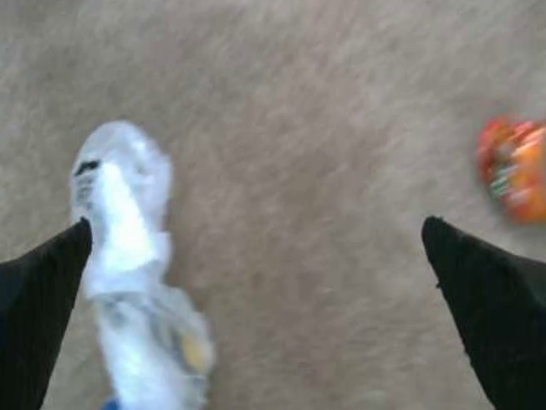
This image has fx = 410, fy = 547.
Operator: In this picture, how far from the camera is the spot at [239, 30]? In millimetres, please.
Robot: 348 mm
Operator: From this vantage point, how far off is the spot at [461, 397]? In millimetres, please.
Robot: 217 mm
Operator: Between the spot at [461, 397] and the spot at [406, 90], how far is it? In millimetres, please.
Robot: 173 mm
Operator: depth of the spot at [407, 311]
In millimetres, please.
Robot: 238 mm
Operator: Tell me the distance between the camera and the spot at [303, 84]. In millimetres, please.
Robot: 319 mm
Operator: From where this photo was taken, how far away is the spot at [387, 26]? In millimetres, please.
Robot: 355 mm
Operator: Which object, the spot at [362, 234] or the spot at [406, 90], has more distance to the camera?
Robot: the spot at [406, 90]
